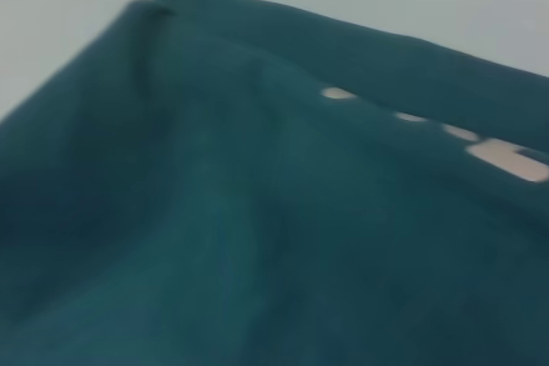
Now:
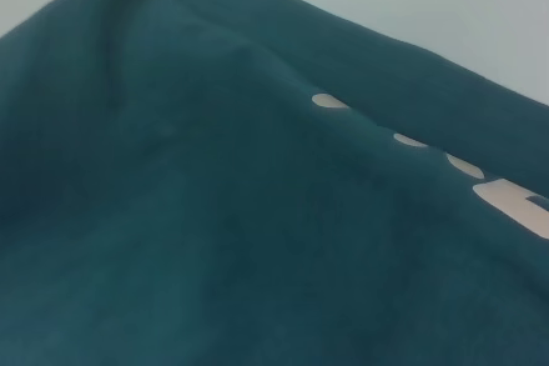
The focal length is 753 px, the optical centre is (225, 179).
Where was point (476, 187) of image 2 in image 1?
[470, 148]
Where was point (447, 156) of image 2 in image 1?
[444, 126]
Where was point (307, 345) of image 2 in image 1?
[344, 294]
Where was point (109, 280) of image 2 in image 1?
[171, 266]
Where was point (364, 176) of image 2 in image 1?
[375, 152]
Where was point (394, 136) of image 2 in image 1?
[397, 115]
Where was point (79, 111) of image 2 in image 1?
[124, 131]
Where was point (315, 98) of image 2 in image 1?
[324, 91]
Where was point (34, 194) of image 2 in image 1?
[97, 205]
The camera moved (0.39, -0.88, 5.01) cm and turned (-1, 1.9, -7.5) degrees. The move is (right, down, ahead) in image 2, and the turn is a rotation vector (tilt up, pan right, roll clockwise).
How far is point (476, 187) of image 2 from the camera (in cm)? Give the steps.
Match in image 1: (470, 148)
Lens distortion: small
Corrected for the turn = (470, 148) rotated by (1, -1.9, 7.5) degrees = (446, 166)
Shift in x = 446 − 476 = -30 px
Pixels from centre = 446 − 225 = 221 px
Depth = (focal length × move right − pixels from centre × move ahead) ÷ shift = (753 × 0.39 − 221 × 5.01) ÷ (-30) = (293.67 − 1107.21) ÷ (-30) = -813.54 ÷ (-30) = 27.1 cm
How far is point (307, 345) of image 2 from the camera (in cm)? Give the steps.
Match in image 1: (344, 294)
Lens distortion: small
Corrected for the turn = (344, 294) rotated by (1, -1.9, 7.5) degrees = (303, 293)
Shift in y = 293 − 345 = -52 px
Pixels from centre = 293 − 179 = 114 px
Depth = (focal length × move down − pixels from centre × move ahead) ÷ shift = (753 × (-0.88) − 114 × 5.01) ÷ (-52) = (-662.64 − 571.14) ÷ (-52) = -1233.78 ÷ (-52) = 23.7 cm
